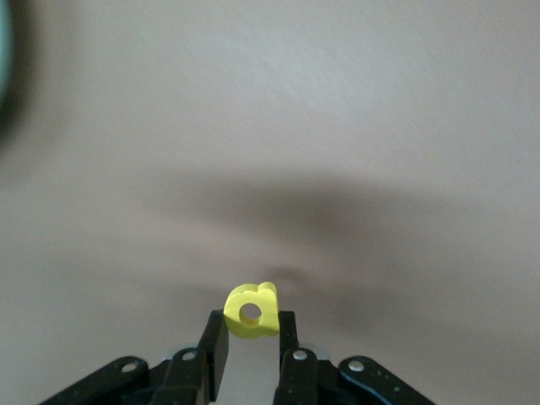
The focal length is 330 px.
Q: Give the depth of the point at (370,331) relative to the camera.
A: 21.2 cm.
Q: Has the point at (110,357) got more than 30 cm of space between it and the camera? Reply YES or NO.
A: NO.
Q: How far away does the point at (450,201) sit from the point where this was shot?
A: 18.9 cm.
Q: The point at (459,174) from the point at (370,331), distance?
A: 11.2 cm.
